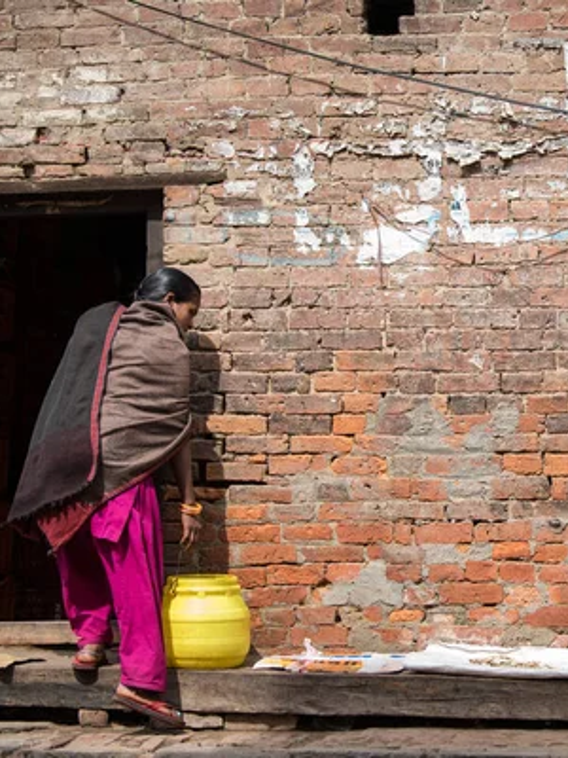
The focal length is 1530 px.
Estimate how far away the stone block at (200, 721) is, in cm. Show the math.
Endpoints: (183, 720), (224, 723)
Real size ≈ 17.0 cm
Size in pixels = √((224 - 183)² + (723 - 720)²) = 41 px
Depth = focal length · real size / size in pixels = 1530 · 17.0 / 41 = 634.4 cm
